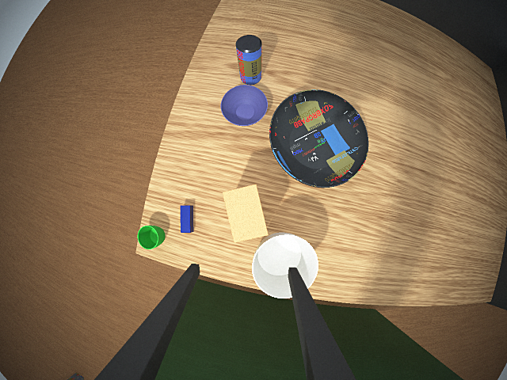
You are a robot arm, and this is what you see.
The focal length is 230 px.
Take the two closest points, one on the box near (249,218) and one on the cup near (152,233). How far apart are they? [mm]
168 millimetres
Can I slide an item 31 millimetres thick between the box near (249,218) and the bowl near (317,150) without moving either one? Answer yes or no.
yes
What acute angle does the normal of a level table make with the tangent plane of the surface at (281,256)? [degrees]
90°
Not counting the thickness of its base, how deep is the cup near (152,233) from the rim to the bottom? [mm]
48 millimetres
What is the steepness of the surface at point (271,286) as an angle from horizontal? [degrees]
87°
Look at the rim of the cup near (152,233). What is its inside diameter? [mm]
49 millimetres
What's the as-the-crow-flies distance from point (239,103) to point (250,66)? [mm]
98 millimetres
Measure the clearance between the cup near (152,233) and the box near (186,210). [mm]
44 millimetres
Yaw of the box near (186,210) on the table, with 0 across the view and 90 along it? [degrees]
89°
